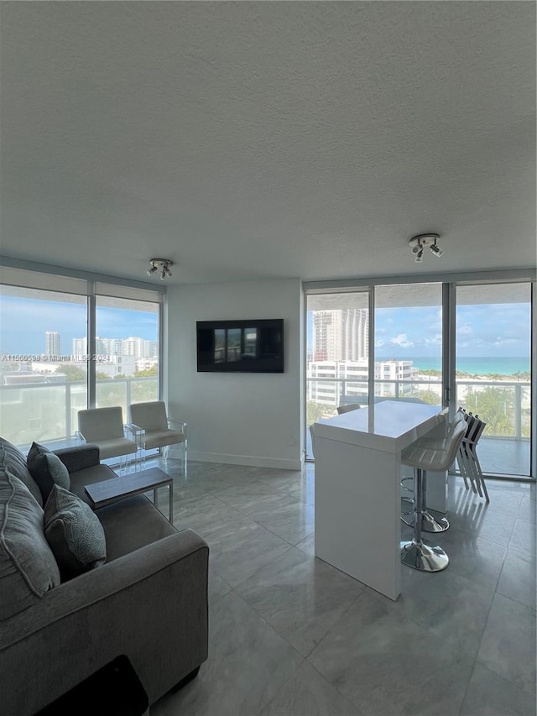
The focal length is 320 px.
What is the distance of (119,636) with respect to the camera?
116 centimetres

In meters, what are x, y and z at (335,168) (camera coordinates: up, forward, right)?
(0.99, 1.65, 0.35)

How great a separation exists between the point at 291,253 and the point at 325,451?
1898 mm

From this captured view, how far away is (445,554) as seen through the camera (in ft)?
7.64

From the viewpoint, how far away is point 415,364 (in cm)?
417

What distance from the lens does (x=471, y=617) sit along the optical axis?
5.79 ft

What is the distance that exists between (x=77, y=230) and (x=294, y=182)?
184 centimetres

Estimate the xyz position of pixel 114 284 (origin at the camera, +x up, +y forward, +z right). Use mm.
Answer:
(960, 4098, -2001)

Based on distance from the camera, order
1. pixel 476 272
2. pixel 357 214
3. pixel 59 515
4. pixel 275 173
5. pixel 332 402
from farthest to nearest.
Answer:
1. pixel 332 402
2. pixel 476 272
3. pixel 357 214
4. pixel 275 173
5. pixel 59 515

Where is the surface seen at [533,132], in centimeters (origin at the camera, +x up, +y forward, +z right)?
(98, 137, 115)

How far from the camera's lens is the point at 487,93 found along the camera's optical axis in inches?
45.6

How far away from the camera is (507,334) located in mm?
3842

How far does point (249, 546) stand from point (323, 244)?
2590mm

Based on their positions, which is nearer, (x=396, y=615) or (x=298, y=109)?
(x=298, y=109)

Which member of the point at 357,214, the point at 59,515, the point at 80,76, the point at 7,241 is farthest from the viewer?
the point at 7,241

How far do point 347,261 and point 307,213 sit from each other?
51.3 inches

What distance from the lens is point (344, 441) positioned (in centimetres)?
212

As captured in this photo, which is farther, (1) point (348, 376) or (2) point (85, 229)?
(1) point (348, 376)

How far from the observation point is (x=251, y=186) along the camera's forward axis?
1.84 meters

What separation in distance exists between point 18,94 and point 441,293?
4.19m

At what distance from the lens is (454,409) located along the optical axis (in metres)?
3.96

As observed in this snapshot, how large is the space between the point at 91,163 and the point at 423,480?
9.85 feet

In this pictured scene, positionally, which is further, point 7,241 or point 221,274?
point 221,274
